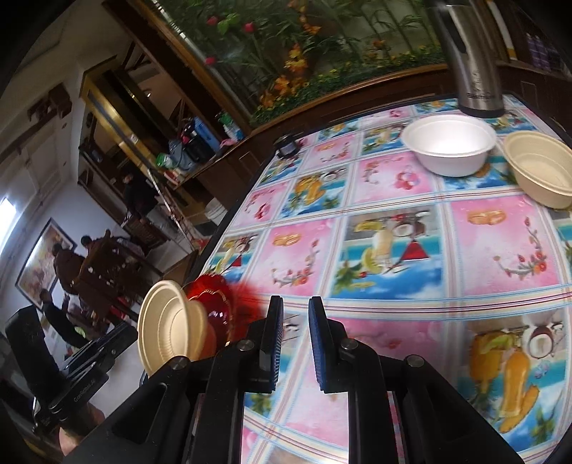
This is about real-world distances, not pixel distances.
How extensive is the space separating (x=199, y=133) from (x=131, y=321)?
2729mm

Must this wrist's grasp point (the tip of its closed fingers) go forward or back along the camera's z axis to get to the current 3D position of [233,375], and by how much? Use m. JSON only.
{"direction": "back", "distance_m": 0.068}

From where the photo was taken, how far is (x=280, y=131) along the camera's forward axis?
4.337ft

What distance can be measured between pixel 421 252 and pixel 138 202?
3989mm

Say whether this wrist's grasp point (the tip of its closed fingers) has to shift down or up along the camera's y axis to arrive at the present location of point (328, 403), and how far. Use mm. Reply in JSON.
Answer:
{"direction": "down", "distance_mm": 108}

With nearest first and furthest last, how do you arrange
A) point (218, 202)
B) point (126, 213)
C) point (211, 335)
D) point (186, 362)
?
1. point (186, 362)
2. point (211, 335)
3. point (218, 202)
4. point (126, 213)

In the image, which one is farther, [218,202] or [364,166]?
[218,202]

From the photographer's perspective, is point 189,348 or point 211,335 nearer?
point 189,348

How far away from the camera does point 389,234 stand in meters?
0.248

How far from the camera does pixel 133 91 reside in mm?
1399

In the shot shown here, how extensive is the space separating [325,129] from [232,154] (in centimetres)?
106.8

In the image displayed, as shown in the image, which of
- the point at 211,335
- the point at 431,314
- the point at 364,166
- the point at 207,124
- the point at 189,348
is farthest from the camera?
the point at 207,124

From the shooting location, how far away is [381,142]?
1.288 feet

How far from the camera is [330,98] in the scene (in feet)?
3.396

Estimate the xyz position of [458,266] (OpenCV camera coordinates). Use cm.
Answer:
(16.7, 2.1, 17.2)

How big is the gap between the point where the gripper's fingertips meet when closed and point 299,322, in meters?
0.121

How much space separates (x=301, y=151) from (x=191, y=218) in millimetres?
2102

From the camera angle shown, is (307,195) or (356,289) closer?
(356,289)

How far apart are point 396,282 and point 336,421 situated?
0.485 feet

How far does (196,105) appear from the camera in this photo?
1.285 metres

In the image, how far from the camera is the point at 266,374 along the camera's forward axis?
0.229 feet

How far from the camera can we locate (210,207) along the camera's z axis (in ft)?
6.788

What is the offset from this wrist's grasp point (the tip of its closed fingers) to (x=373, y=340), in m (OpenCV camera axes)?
(0.075, 0.051, 0.051)

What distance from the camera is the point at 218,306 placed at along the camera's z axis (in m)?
0.296

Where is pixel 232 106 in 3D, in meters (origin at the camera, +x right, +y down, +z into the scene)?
(-0.407, -0.960, 1.256)

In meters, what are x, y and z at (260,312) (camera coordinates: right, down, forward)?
(-0.041, 0.088, 0.281)

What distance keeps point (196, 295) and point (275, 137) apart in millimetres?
1327
